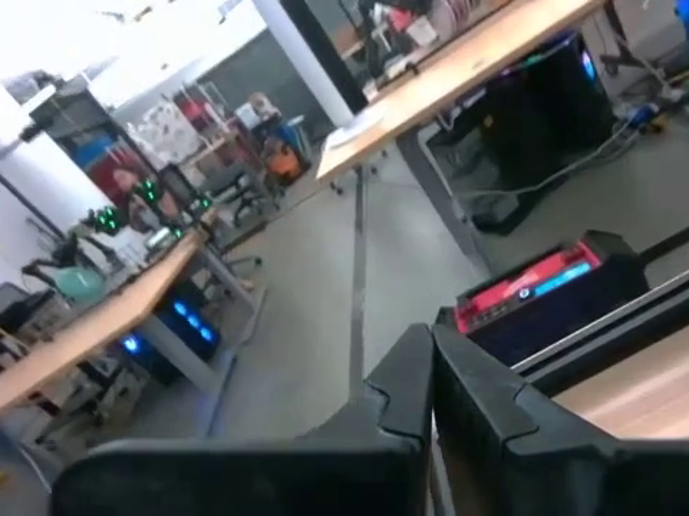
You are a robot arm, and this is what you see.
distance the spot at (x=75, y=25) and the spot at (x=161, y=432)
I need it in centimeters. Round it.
333 cm
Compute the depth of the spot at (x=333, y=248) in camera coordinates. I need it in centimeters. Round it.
338 cm
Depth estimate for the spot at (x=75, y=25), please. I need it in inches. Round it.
156 in
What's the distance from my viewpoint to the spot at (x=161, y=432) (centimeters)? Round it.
274 cm
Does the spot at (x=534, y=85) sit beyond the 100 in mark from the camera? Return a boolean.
false
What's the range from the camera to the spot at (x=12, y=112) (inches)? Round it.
153 in
